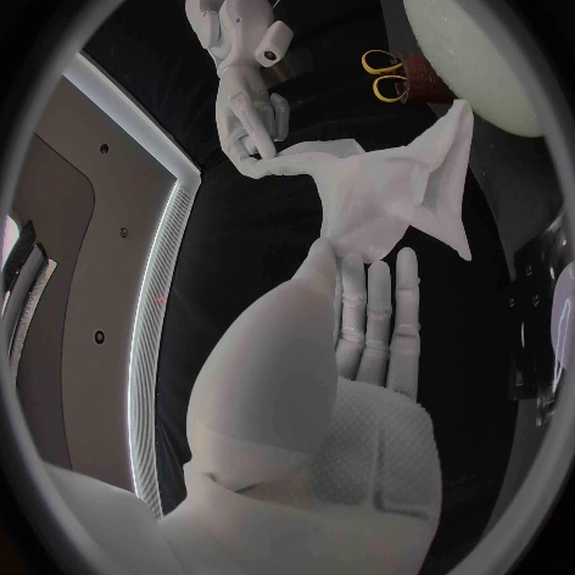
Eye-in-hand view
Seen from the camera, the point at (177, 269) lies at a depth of 108.6 centimeters.
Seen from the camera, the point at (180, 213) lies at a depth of 116.7 centimeters.
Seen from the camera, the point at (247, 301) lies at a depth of 70.4 centimeters.
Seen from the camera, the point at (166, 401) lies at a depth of 84.8 centimeters.
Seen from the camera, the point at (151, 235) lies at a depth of 96.6 centimeters.
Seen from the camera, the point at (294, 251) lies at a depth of 65.1 centimeters.
